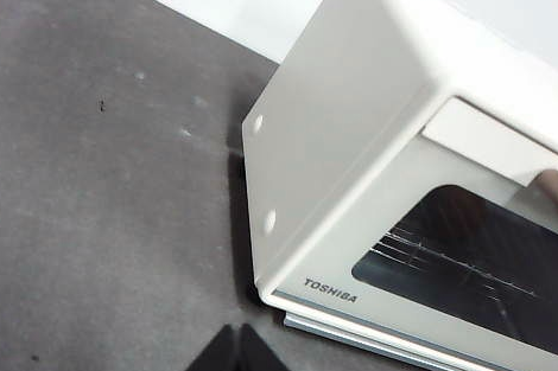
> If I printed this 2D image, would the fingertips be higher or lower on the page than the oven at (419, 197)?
lower
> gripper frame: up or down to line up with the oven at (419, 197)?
down
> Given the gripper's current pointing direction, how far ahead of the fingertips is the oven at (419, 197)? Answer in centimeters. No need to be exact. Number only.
17
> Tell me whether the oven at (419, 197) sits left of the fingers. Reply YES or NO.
NO
